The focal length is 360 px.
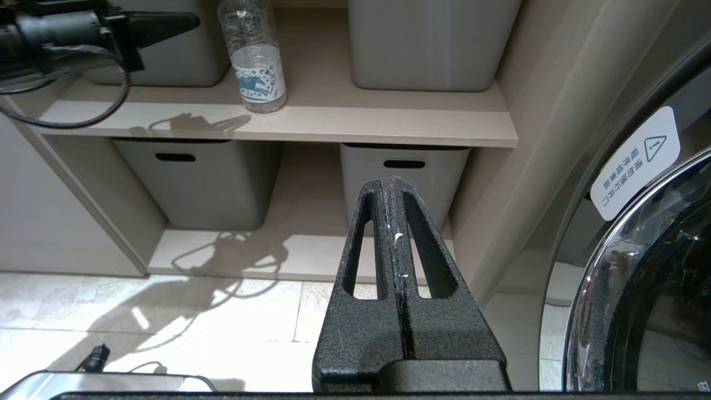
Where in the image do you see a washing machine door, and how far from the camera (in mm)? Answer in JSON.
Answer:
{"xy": [639, 288], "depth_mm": 318}

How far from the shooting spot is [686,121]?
25.0 cm

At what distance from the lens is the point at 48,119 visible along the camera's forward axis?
1.812 feet

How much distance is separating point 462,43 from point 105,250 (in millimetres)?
803

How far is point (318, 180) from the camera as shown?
1033mm

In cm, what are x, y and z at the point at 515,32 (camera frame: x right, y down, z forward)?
(23.9, -24.7, 53.6)

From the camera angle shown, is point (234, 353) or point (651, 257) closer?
point (651, 257)

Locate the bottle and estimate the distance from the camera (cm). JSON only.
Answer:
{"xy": [253, 55], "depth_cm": 49.5}

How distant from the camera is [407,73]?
0.578 metres

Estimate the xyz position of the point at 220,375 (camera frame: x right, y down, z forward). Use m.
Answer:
(-0.272, 0.357, 0.728)

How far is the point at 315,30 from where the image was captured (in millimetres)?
753

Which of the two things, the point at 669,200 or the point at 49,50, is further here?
the point at 49,50

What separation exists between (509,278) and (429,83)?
1.095ft

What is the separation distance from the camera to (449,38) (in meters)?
0.526

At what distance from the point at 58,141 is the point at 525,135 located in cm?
72.4

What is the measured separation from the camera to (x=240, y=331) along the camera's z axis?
78.9cm

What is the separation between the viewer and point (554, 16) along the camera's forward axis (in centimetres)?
43.3

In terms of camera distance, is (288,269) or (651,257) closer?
(651,257)

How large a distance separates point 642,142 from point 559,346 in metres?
0.235
